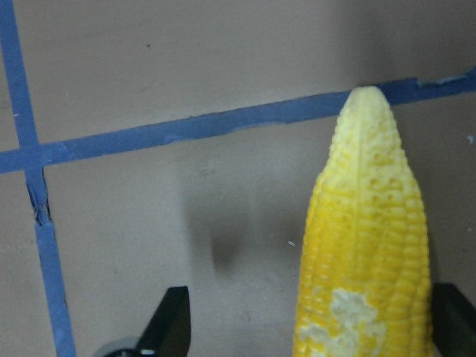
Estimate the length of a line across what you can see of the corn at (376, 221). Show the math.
Actual size ≈ 4.2 cm
Edges: (306, 221), (426, 221)
Apparent size = 426 - 306 = 120 px
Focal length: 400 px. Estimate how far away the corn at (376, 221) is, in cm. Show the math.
Distance from the camera = focal length × actual size / apparent size = 400 × 4.2 / 120 = 14.0 cm
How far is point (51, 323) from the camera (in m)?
0.185
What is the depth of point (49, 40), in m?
0.182
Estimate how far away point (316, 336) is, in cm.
13.2
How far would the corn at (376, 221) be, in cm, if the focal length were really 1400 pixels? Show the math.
Distance from the camera = focal length × actual size / apparent size = 1400 × 4.2 / 120 = 49.0 cm
